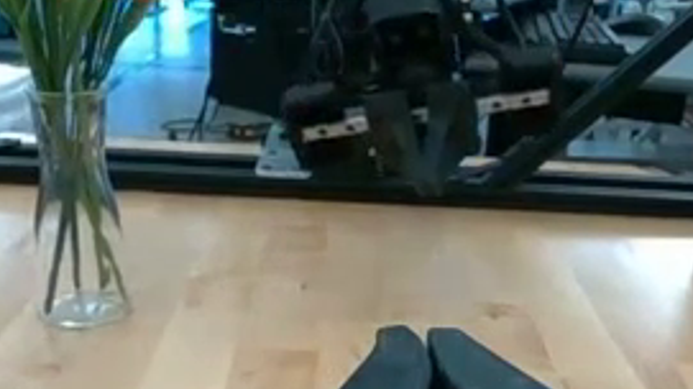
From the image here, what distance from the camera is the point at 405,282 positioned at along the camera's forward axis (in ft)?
1.997

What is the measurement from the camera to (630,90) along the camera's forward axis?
0.766m

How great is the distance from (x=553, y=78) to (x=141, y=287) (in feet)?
1.027

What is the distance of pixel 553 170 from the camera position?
34.44 inches

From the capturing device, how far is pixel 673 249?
709mm

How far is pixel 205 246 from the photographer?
0.656m

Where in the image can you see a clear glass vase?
(83, 226)

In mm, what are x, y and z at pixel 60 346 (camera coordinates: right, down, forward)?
(-169, 90, 487)

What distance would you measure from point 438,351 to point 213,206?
669mm

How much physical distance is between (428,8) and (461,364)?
45.6cm

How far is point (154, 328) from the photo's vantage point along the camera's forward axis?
0.519 metres

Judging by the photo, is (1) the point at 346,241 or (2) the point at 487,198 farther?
(2) the point at 487,198

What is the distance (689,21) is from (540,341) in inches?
14.83

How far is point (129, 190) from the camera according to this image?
0.783 m

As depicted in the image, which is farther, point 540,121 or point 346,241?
point 346,241

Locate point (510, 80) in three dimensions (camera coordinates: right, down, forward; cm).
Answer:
(10.8, -7.4, 54.9)

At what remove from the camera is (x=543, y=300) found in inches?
23.31

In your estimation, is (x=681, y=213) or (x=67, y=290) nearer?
(x=67, y=290)
